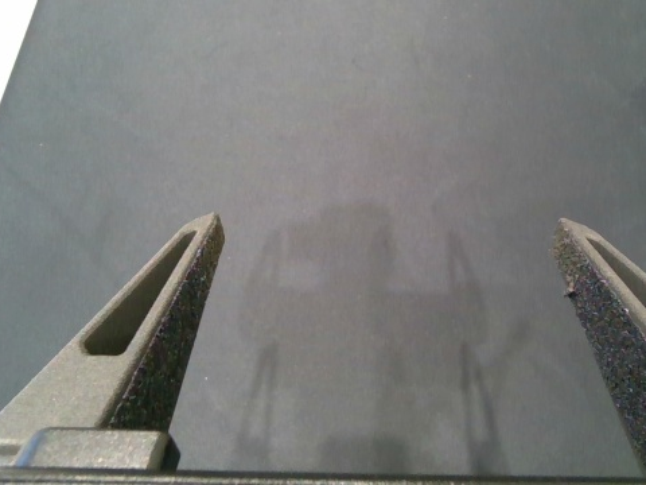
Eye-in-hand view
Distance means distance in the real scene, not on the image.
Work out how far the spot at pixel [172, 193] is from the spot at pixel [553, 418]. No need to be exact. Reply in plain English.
A straight line from the spot at pixel [172, 193] to the spot at pixel [553, 418] would be 241 millimeters long.
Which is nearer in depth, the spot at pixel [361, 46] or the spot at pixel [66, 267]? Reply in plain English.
Of the spot at pixel [361, 46] and the spot at pixel [66, 267], the lower depth value goes to the spot at pixel [66, 267].
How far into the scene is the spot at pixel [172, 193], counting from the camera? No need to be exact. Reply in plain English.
From the lens, the spot at pixel [172, 193] is about 268 millimeters away.
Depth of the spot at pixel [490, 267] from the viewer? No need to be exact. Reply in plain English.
The distance between the lens and the spot at pixel [490, 267] is 238 millimeters.
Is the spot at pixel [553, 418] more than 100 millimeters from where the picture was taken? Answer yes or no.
Yes.
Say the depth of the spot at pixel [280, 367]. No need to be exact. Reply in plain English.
The spot at pixel [280, 367] lies at roughly 225 millimeters from the camera.
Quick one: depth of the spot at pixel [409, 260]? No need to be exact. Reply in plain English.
The depth of the spot at pixel [409, 260] is 242 millimeters.
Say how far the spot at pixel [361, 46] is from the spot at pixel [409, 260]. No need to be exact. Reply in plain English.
The spot at pixel [409, 260] lies at a distance from the spot at pixel [361, 46] of about 163 millimeters.
